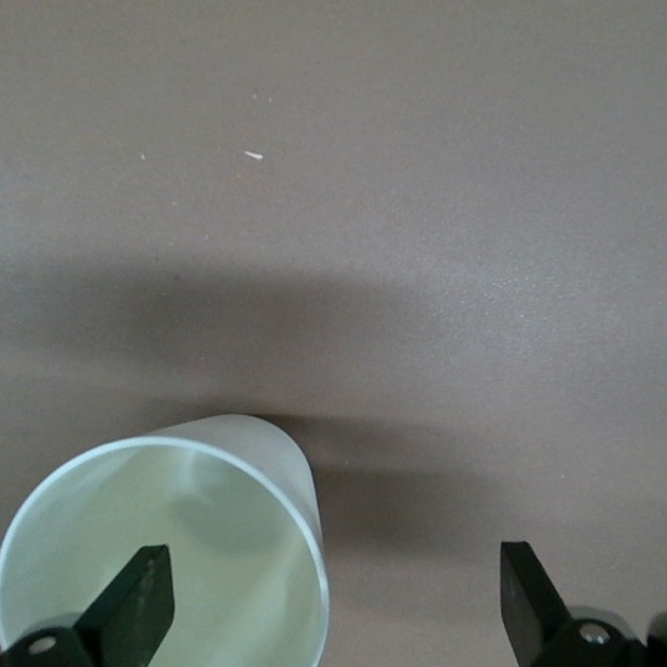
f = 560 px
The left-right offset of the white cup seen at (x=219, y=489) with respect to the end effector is 45 millimetres to the left.
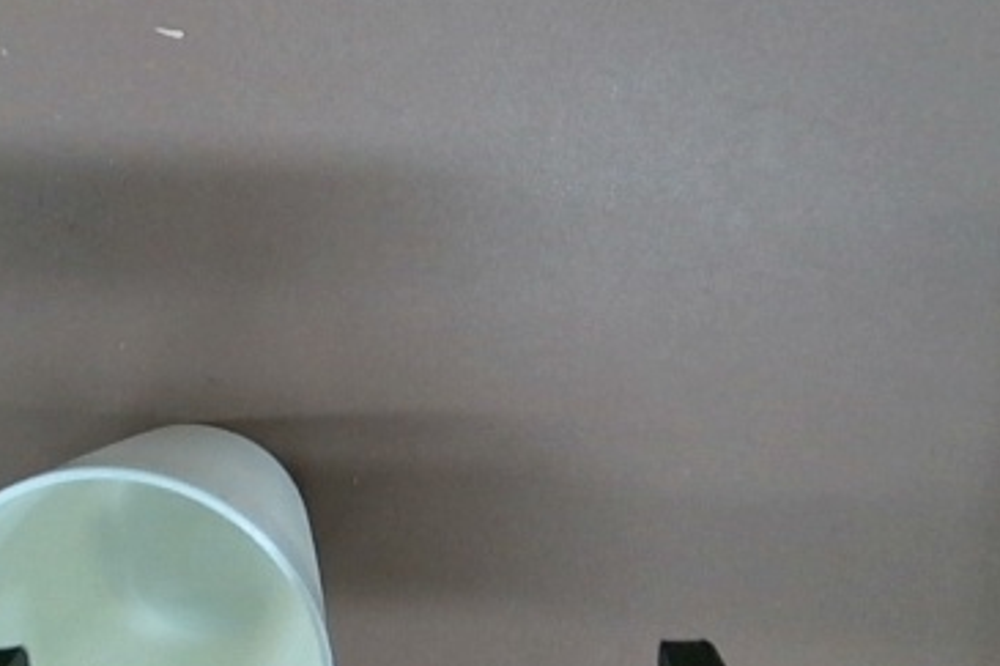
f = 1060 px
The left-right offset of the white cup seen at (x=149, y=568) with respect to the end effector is 53 millimetres to the left.
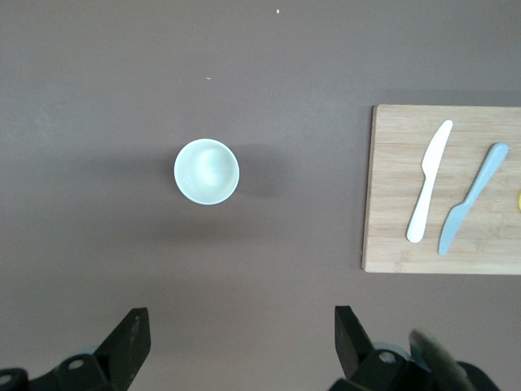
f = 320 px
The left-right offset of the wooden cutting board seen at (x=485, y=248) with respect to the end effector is 336 millimetres to the right.
